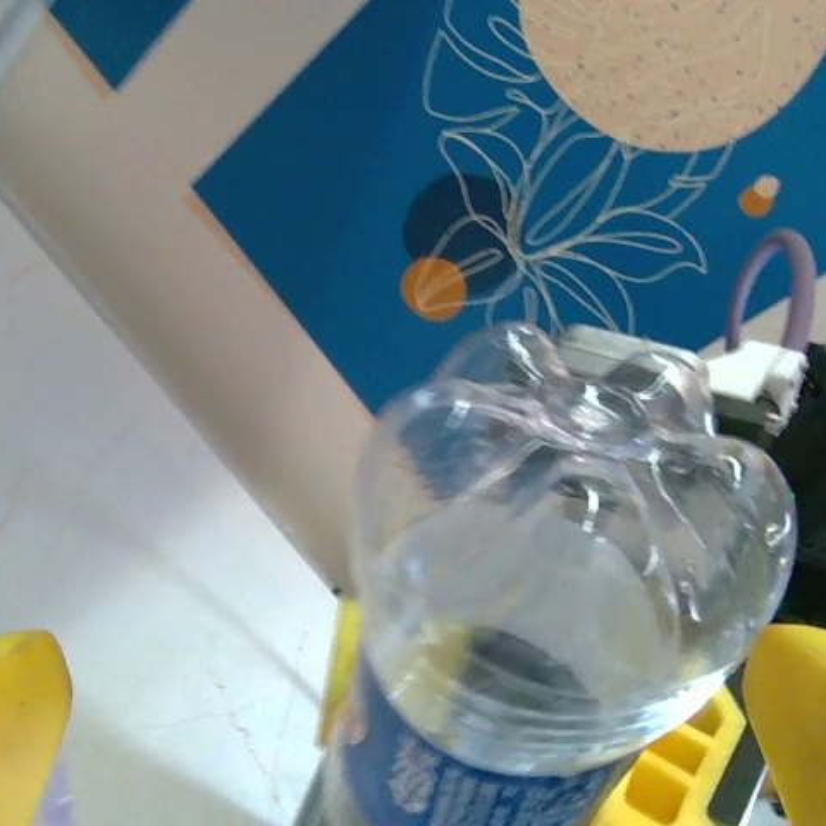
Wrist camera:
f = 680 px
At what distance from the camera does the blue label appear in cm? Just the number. 11.1
